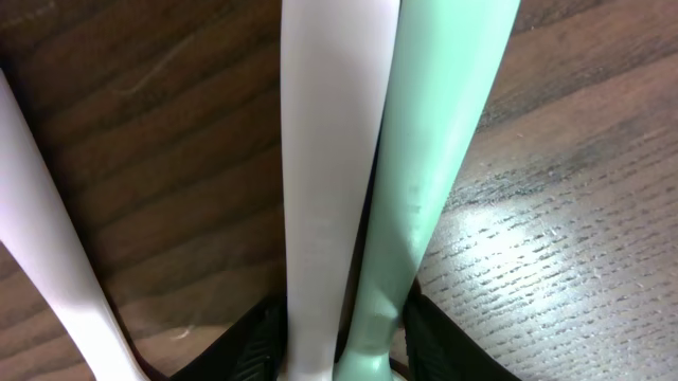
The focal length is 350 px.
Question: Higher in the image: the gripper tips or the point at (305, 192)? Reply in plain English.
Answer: The point at (305, 192) is higher in the image.

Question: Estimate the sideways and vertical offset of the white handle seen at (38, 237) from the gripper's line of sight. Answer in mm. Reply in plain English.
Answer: 70 mm left and 27 mm up in the gripper's own frame.

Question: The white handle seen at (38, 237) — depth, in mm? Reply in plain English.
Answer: Somewhere near 80 mm.

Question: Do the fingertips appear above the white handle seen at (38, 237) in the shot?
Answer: No.

